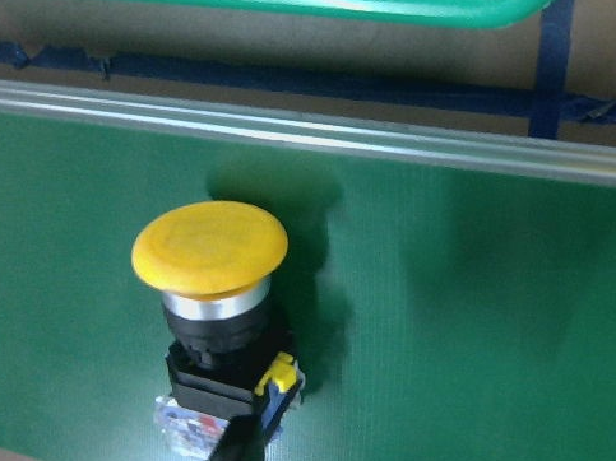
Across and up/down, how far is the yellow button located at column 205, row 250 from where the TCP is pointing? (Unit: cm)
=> 6.2 centimetres to the left; 4.7 centimetres up
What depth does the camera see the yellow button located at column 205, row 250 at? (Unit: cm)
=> approx. 15.7 centimetres
